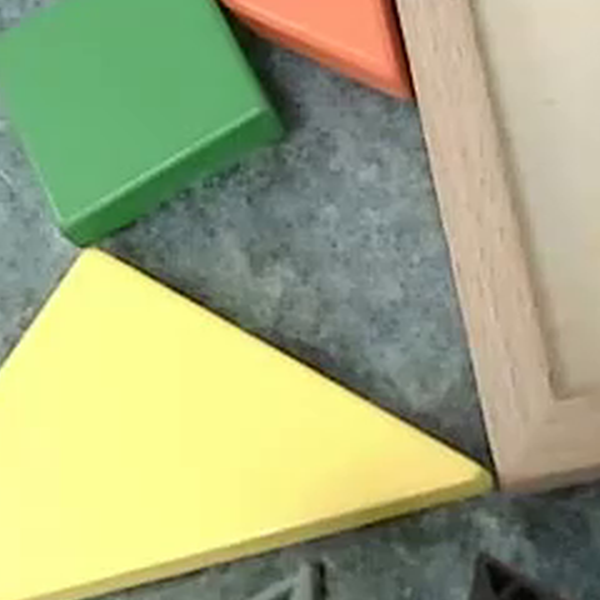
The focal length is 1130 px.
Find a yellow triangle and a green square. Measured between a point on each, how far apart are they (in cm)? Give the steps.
Yellow triangle: at (146, 441), depth ~ 15.0 cm
Green square: at (128, 91), depth ~ 16.2 cm
Offset in the image plane ~ 5.0 cm
Depth offset = 16.2 - 15.0 = 1.2 cm
Distance = sqrt(offset in the image plane**2 + depth offset**2) = sqrt(5.0**2 + 1.2**2) = 5.1 cm
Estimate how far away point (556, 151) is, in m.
0.16
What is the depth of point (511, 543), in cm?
14.9
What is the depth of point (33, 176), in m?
0.17
